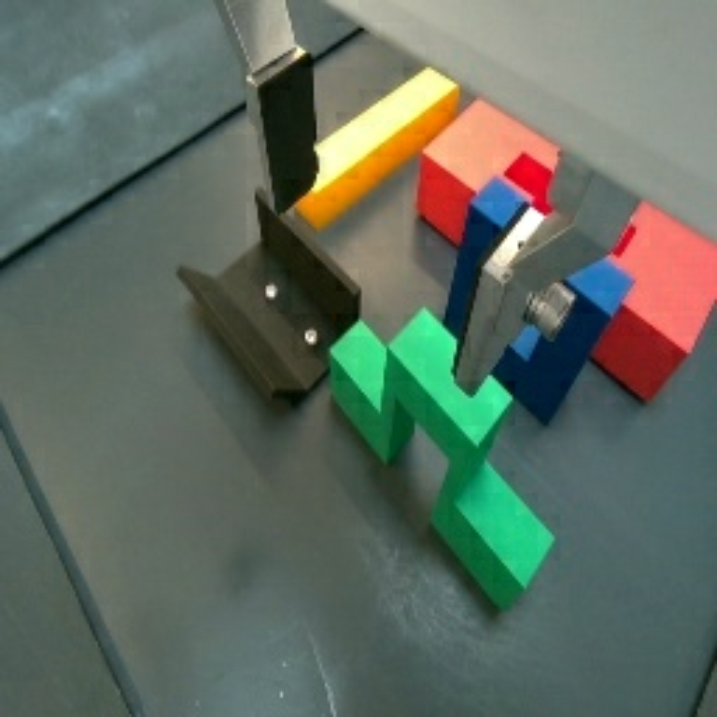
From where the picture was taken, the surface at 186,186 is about 44 centimeters away.
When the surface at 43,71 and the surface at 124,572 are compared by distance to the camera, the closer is the surface at 124,572.
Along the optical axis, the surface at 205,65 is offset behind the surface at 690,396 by 14 centimeters.
